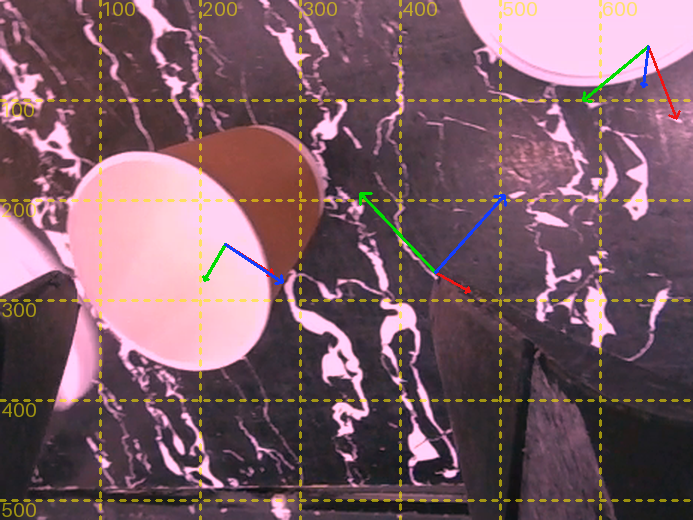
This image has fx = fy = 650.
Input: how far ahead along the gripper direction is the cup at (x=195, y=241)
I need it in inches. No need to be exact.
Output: 2 in
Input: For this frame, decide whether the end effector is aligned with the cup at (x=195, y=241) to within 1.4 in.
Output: no
